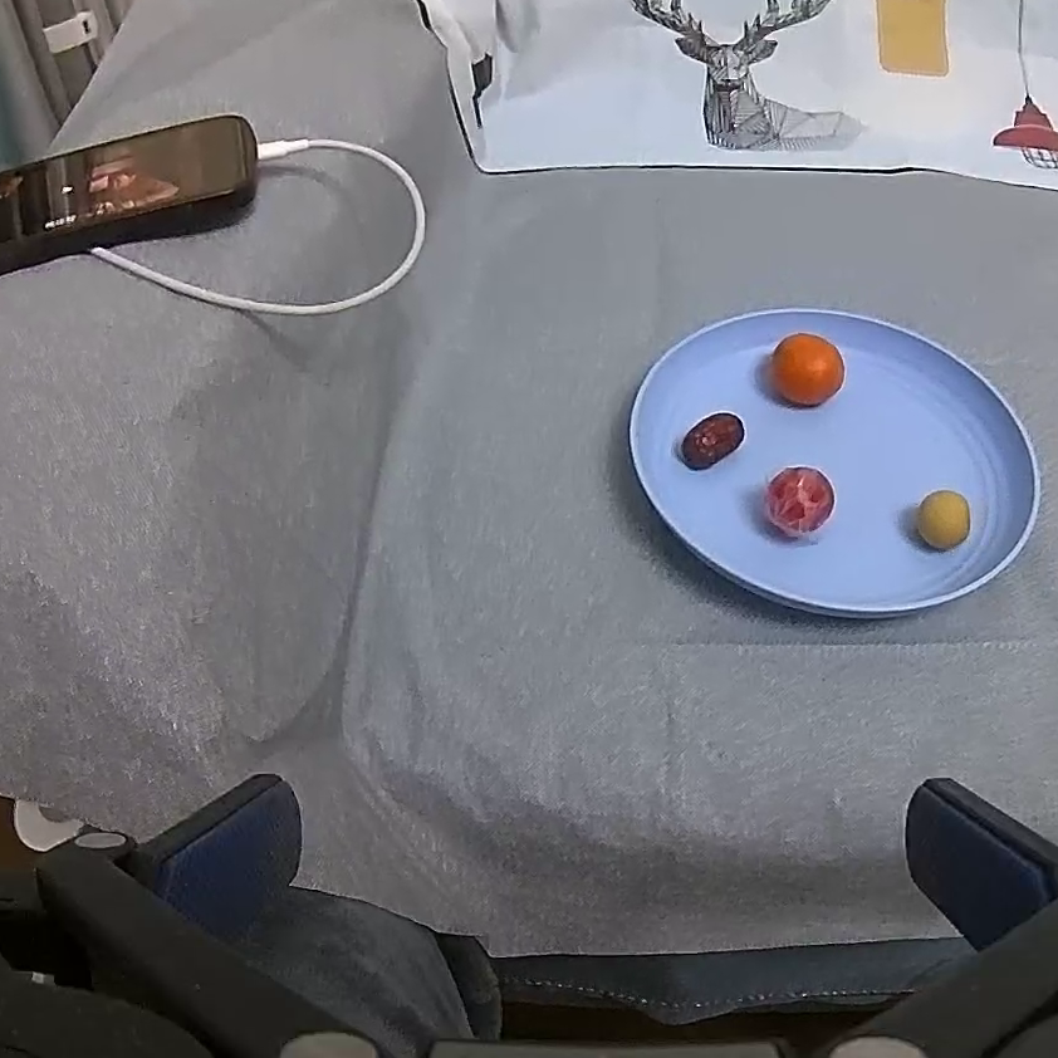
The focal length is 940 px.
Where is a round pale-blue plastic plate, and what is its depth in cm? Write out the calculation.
Position in the image: (963, 437)
Edge pixels: (628, 417), (1037, 510)
Apparent size = √((1037 - 628)² + (510 - 417)²) = 419 px
Physical size ≈ 20.2 cm
Distance = focal length × physical size / apparent size = 940 × 20.2 / 419 = 45.3 cm
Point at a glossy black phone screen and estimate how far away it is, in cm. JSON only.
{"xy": [86, 205], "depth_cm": 31.7}
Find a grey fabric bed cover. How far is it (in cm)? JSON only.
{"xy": [510, 703], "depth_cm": 38.1}
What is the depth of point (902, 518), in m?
0.429
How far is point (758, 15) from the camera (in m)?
0.658
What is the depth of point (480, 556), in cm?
42.4
